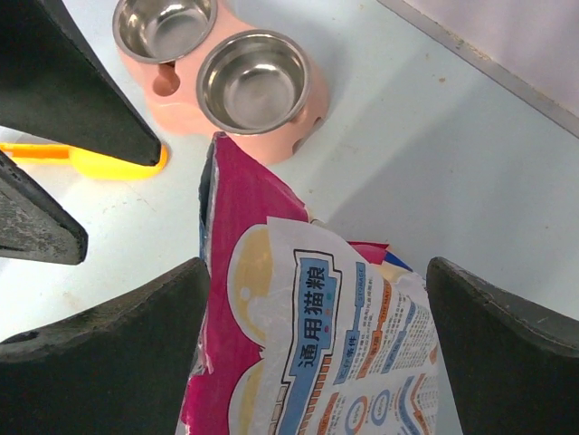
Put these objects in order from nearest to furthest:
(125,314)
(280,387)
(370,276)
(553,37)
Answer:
1. (125,314)
2. (280,387)
3. (370,276)
4. (553,37)

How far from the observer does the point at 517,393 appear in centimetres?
7.8

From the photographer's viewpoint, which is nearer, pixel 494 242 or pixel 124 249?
pixel 494 242

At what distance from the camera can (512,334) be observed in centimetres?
8.0

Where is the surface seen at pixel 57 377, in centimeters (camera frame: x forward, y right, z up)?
(6.8, -3.9, -2.7)

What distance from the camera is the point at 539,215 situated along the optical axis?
0.41 meters

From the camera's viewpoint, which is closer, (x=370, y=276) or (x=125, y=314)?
(x=125, y=314)

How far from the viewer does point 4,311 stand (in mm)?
496

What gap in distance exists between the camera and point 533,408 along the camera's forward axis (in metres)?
0.07

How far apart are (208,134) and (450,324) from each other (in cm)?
41.7

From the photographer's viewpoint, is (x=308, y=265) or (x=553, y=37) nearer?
(x=308, y=265)

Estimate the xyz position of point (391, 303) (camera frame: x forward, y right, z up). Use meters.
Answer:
(0.236, 0.063, -0.053)

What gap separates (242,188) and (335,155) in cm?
29.5

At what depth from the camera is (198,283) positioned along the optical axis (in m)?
0.14

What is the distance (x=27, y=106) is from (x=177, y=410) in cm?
14.6

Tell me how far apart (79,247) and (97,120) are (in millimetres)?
81

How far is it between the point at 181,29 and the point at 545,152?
1.572 ft

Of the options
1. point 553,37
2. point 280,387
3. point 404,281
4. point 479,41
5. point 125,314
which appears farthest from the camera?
point 479,41

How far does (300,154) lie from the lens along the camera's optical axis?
47.3cm

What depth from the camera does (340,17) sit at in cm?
50.7

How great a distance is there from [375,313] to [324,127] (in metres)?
0.30

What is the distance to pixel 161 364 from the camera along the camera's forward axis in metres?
0.11

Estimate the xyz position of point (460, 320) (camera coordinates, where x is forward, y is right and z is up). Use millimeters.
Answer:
(110, 50, -30)
